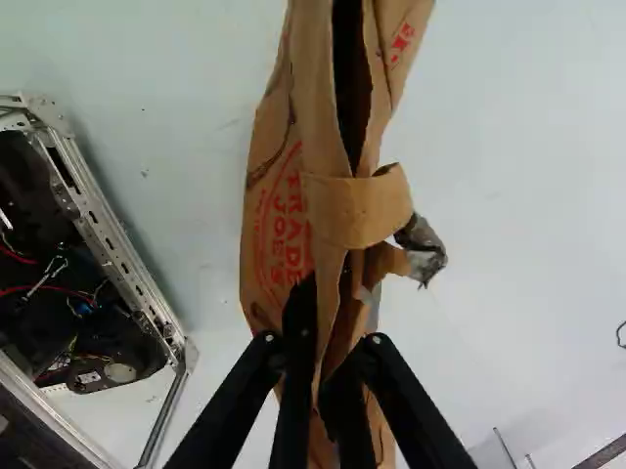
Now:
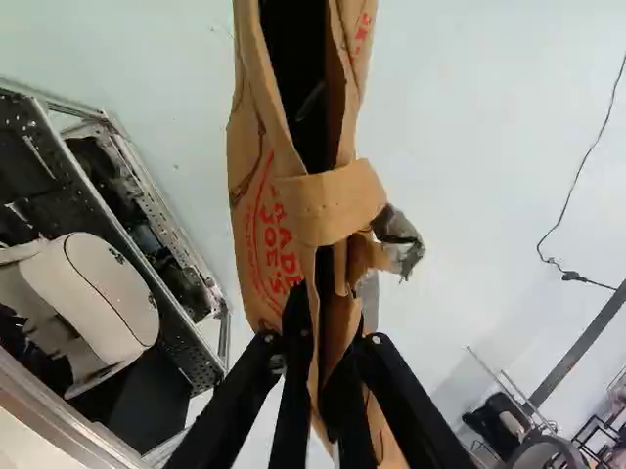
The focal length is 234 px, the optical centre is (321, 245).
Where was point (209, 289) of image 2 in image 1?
[166, 338]
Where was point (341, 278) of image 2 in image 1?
moved
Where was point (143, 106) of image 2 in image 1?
[101, 88]
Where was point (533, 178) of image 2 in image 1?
out of view
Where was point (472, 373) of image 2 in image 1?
[490, 454]
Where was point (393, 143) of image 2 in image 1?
[456, 175]
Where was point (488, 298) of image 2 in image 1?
[536, 381]
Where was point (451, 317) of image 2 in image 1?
[482, 396]
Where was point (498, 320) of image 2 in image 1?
[540, 406]
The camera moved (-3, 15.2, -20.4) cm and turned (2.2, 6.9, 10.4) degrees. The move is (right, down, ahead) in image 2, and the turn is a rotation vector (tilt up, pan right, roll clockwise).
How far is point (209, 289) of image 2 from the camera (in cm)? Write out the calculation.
In image 1: (166, 338)
Lens distortion: small
Corrected for the turn = (166, 338) rotated by (-2.2, -6.9, -10.4) degrees = (141, 390)
Disparity in y = 390 − 289 = 101 px
Pixels from centre = 390 − 245 = 145 px
Depth = (focal length × move down − pixels from centre × move ahead) ÷ disparity = (234 × 15.2 − 145 × (-20.4)) ÷ 101 = (3556.8 − (-2958)) ÷ 101 = 6514.8 ÷ 101 = 64.5 cm
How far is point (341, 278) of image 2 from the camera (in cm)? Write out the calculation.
In image 1: it moved, so can't triangulate
Depth ≈ 10.9 cm
